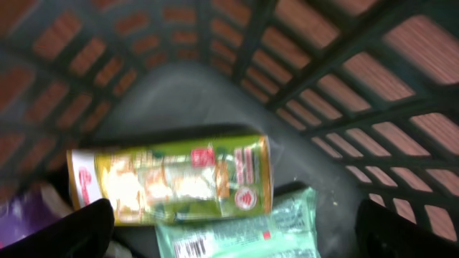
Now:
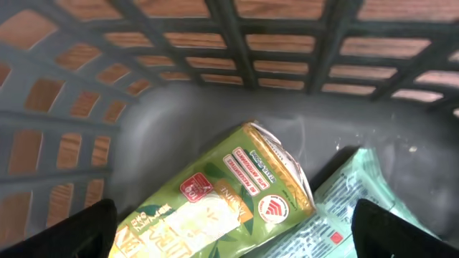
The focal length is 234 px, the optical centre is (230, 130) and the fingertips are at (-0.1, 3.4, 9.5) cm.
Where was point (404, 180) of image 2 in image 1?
[320, 219]
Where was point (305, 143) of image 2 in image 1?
[276, 164]
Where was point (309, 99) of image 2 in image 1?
[299, 139]
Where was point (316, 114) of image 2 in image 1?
[296, 150]
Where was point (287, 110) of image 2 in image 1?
[280, 136]
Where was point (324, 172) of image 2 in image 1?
[277, 190]
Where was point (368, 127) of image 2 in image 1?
[319, 177]
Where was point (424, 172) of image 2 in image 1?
[333, 220]
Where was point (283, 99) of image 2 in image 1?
[283, 128]
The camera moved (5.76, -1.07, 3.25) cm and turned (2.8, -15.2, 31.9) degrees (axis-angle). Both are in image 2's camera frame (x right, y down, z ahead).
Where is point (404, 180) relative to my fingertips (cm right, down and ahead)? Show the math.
Match in image 1: (320, 219)
Lens distortion: small
Corrected for the turn = (320, 219) rotated by (-2.8, 15.2, -31.9) degrees = (448, 156)
Disparity in x = 448 − 404 = 44 px
Pixels from centre = 448 − 230 = 218 px
Depth = (focal length × move right − pixels from centre × move ahead) / disparity = (234 × 5.76 − 218 × 3.25) / 44 = (1347.84 − 708.5) / 44 = 639.34 / 44 = 14.5 cm
Right of the camera ≈ 10.9 cm
Down from the camera ≈ 3.2 cm
Offset = (right, down, depth) − fingertips = (10.9, 3.2, 14.5) − (-0.1, 3.4, 9.5) = (11.0, -0.2, 5.0) cm
Would closing now pinch that exact spot? no
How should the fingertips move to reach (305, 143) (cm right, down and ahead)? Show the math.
Match in image 1: (276, 164)
Lens distortion: small
Corrected for the turn = (276, 164) rotated by (-2.8, 15.2, -31.9) degrees = (359, 128)
Disparity in x = 359 − 305 = 54 px
Pixels from centre = 359 − 230 = 129 px
Depth = (focal length × move right − pixels from centre × move ahead) / disparity = (234 × 5.76 − 129 × 3.25) / 54 = (1347.84 − 419.25) / 54 = 928.59 / 54 = 17.2 cm
Right of the camera = (x − centre x) × depth / focal length = (305 − 230) × 17.2 / 234 = 5.5 cm
Down from the camera = (y − centre y) × depth / focal length = (143 − 130) × 17.2 / 234 = 1.0 cm
Offset = (right, down, depth) − fingertips = (5.5, 1.0, 17.2) − (-0.1, 3.4, 9.5) = (5.6, -2.4, 7.7) cm
Would closing now pinch that exact spot? no
